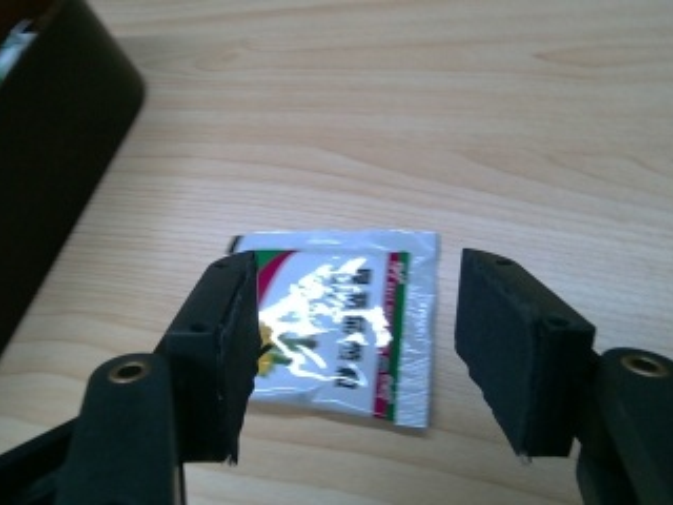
Query: Do you think the spot at pixel x=316, y=442 or the spot at pixel x=198, y=339 is closer to the camera? Reply in plain English.
Result: Closer: the spot at pixel x=198, y=339
Query: Need depth of the single foil packet at pixel x=345, y=320 from the camera. I need it in centimeters. Reply in plain English.
Result: About 15.8cm from the camera.
Query: The single foil packet at pixel x=345, y=320 to the spot at pixel x=198, y=339, how far? I need it in centimeters. Reply in plain English.
Result: roughly 9.3cm
Query: Which of these two is further from the camera: the spot at pixel x=263, y=66, the spot at pixel x=358, y=207? Reply in plain English.
Result: Looks like the spot at pixel x=263, y=66.
Query: i need the depth for the spot at pixel x=38, y=238
I need it in centimeters. Reply in plain English.
Result: Roughly 20.2cm from the viewpoint.
Query: What's the length of the vector from the spot at pixel x=358, y=207 to the spot at pixel x=575, y=45? I need it in centimeters. Reply in plain English.
Result: I'd say 11.9cm.
Query: how far away is the spot at pixel x=575, y=45 from the camera in this shot
I need it in centimeters. Reply in plain English.
Result: 20.0cm from the camera.
